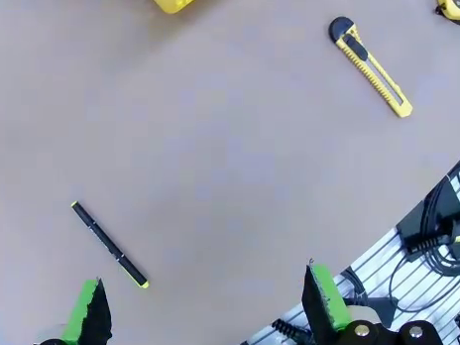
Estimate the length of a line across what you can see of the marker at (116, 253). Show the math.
Physical size ≈ 13.6 cm
Endpoints: (72, 203), (147, 288)
Size in pixels = √((147 − 72)² + (288 − 203)²) = 113 px
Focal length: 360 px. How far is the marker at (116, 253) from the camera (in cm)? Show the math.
Distance from the camera = focal length × physical size / size in pixels = 360 × 13.6 / 113 = 43.3 cm
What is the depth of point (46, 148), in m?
0.418
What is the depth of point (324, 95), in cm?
38.7
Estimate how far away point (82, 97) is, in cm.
40.9
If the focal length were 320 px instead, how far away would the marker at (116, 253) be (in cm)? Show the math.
Distance from the camera = focal length × physical size / size in pixels = 320 × 13.6 / 113 = 38.5 cm
